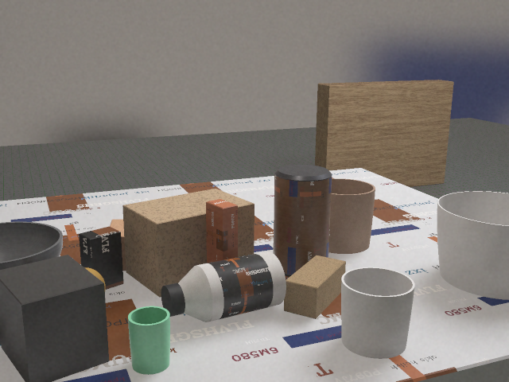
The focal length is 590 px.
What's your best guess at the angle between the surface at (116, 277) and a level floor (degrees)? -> approx. 90°
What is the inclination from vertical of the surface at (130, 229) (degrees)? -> approx. 0°
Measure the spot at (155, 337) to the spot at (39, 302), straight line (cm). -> approx. 9.6 cm
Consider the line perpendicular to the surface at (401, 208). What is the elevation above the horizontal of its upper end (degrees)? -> approx. 90°
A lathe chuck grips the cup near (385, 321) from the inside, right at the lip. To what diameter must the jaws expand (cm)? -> approx. 6.1 cm
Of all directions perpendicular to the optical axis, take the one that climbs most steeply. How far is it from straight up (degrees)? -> approx. 15°
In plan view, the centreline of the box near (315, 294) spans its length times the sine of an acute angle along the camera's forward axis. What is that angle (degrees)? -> approx. 61°
